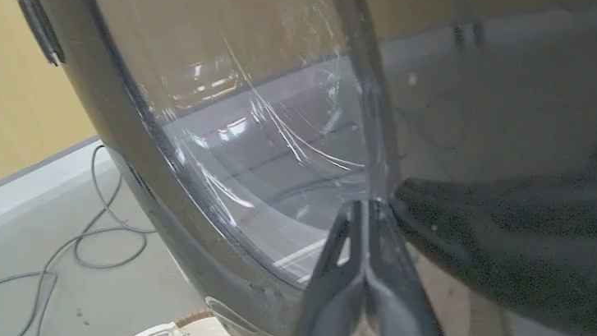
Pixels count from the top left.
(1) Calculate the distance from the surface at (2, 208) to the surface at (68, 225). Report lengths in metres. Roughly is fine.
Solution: 0.20m
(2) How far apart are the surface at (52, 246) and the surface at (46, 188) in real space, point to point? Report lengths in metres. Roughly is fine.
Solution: 0.23m
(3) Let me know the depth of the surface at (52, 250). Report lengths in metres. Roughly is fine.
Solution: 0.90m
